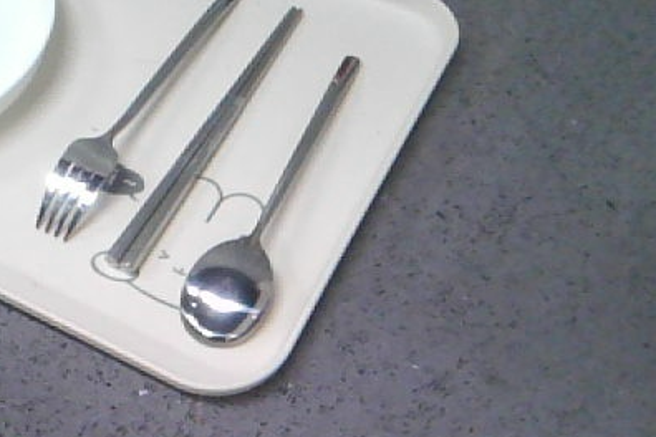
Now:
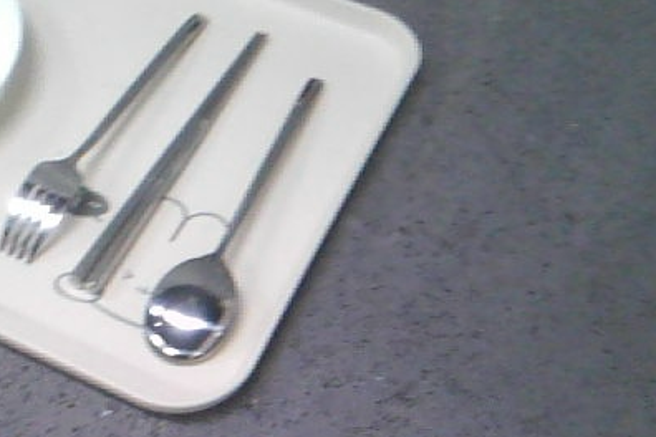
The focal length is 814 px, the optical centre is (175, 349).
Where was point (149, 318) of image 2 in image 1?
[186, 299]
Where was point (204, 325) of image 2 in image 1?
[240, 307]
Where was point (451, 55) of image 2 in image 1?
[494, 35]
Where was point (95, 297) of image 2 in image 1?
[131, 276]
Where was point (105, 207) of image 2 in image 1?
[140, 186]
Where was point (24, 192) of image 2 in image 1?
[60, 169]
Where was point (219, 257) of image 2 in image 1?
[255, 239]
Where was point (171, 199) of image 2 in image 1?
[206, 179]
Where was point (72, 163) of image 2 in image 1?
[107, 140]
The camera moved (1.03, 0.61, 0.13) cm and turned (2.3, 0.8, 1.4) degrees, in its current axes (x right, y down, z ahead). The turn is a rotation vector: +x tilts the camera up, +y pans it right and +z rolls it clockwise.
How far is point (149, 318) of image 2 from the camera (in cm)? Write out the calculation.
In image 1: (186, 299)
Lens distortion: small
Without the rotation = (186, 299) rotated by (-2.3, -0.8, -1.4) degrees = (174, 332)
Parallax in x = 174 − 149 = 25 px
Pixels from centre = 174 − 175 = -1 px
Depth = (focal length × move right − pixels from centre × move ahead) / parallax = (814 × 1.03 − (-1) × 0.13) / 25 = (838.42 − (-0.13)) / 25 = 838.55 / 25 = 33.5 cm
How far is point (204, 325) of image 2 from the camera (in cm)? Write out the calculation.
In image 1: (240, 307)
Lens distortion: small
Without the rotation = (240, 307) rotated by (-2.3, -0.8, -1.4) degrees = (228, 338)
Parallax in x = 228 − 204 = 24 px
Pixels from centre = 228 − 175 = 53 px
Depth = (focal length × move right − pixels from centre × move ahead) / parallax = (814 × 1.03 − 53 × 0.13) / 24 = (838.42 − 6.89) / 24 = 831.53 / 24 = 34.6 cm
